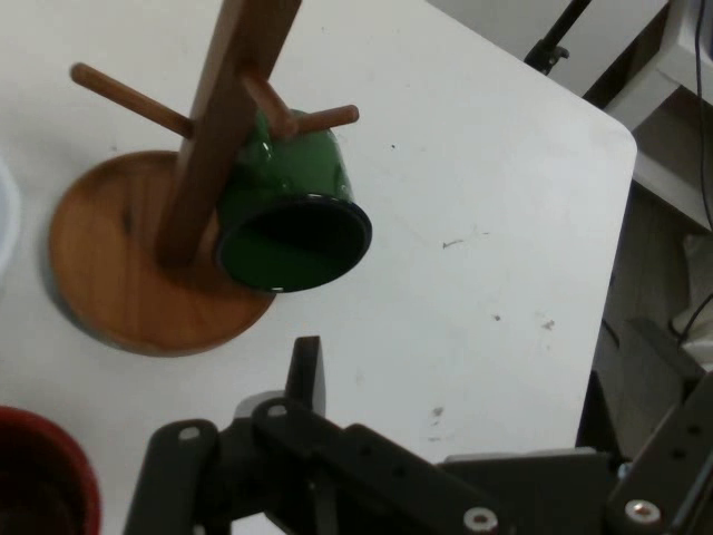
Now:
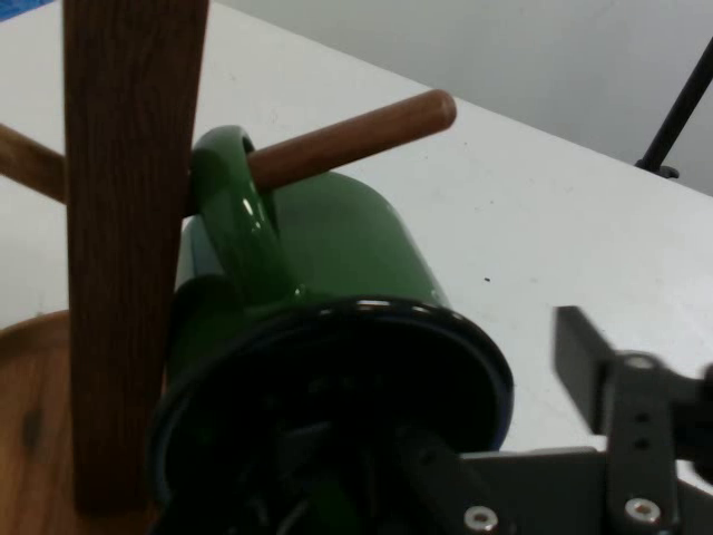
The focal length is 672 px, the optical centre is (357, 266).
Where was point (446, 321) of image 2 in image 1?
[345, 204]
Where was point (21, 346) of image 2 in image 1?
[115, 172]
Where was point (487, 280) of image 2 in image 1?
[393, 147]
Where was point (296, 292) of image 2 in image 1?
[283, 185]
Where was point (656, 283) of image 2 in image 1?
[505, 157]
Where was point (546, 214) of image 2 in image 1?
[445, 98]
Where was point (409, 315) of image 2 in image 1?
[329, 201]
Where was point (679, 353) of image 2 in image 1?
[503, 206]
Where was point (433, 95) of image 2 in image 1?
[350, 110]
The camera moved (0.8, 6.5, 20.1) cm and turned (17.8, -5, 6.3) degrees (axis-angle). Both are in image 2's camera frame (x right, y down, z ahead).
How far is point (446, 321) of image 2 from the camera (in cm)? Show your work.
In image 1: (345, 204)
Lens distortion: small
Corrected for the turn = (345, 204) rotated by (-17.8, 5, -6.3) degrees = (409, 414)
Disparity in y = 414 - 321 = 93 px
Pixels from centre = 414 - 266 = 148 px
Depth = (focal length * move down - pixels from centre * move ahead) / disparity = (672 * 6.5 - 148 * 20.1) / 93 = (4368 - 2974.8) / 93 = 1393.2 / 93 = 15.0 cm
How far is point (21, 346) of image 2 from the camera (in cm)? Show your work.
In image 1: (115, 172)
Lens distortion: small
Corrected for the turn = (115, 172) rotated by (-17.8, 5, -6.3) degrees = (180, 406)
Disparity in x = 180 - 21 = 159 px
Pixels from centre = 180 - 357 = -177 px
Depth = (focal length * move right - pixels from centre * move ahead) / disparity = (672 * 0.8 - (-177) * 20.1) / 159 = (537.6 - (-3557.7)) / 159 = 4095.3 / 159 = 25.8 cm
